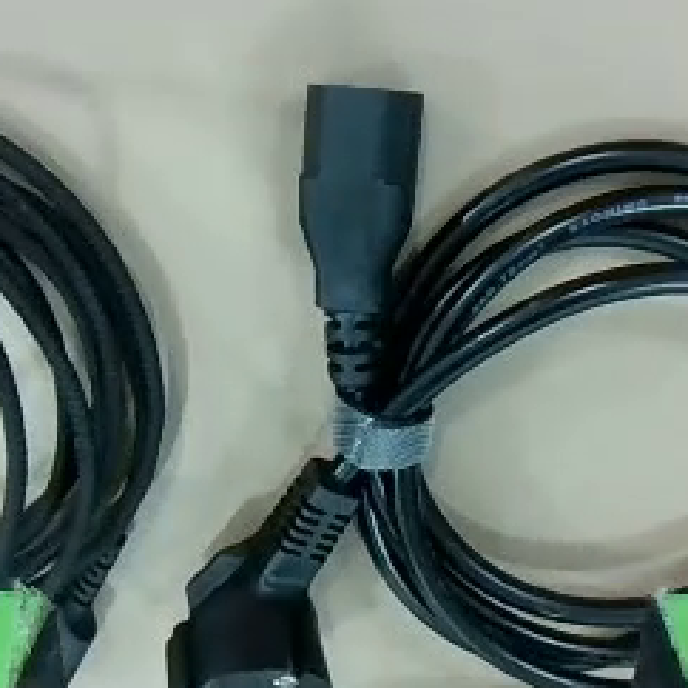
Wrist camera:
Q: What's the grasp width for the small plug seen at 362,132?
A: About 18 mm.
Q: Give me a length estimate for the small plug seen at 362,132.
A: About 62 mm.
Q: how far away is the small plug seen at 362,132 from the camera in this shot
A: About 195 mm.
